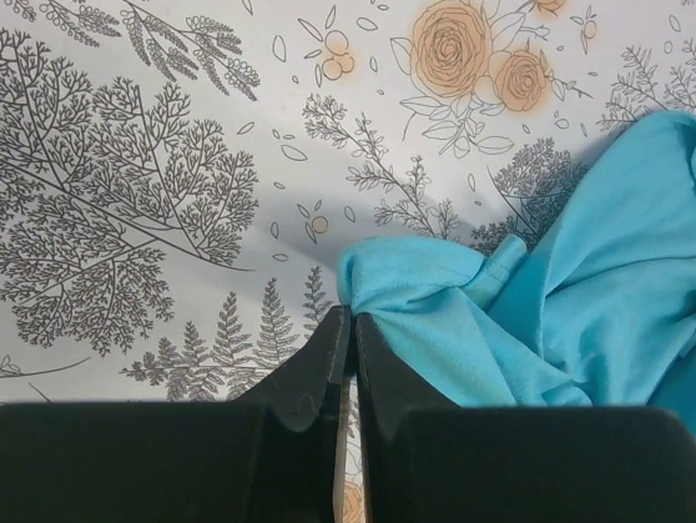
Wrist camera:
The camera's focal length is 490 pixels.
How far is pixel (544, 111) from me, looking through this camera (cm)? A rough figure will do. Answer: 23 cm
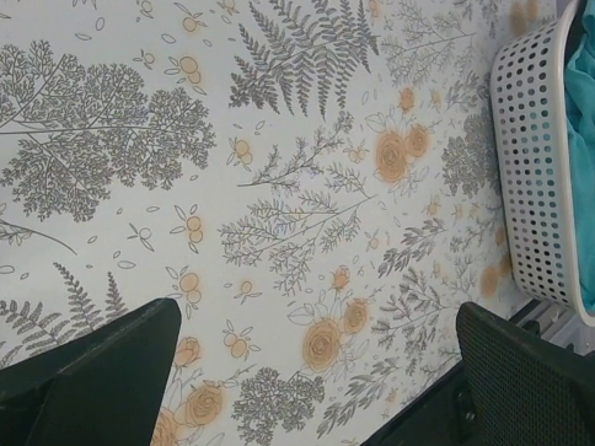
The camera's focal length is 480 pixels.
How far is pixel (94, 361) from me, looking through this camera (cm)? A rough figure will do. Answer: 10 cm
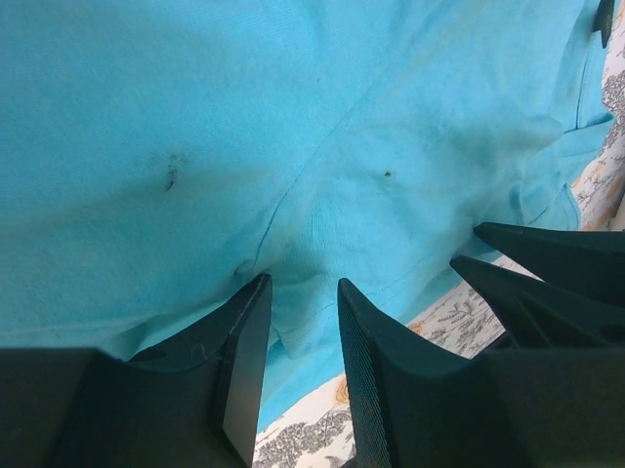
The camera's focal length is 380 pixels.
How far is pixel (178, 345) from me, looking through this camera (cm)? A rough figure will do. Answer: 8 cm
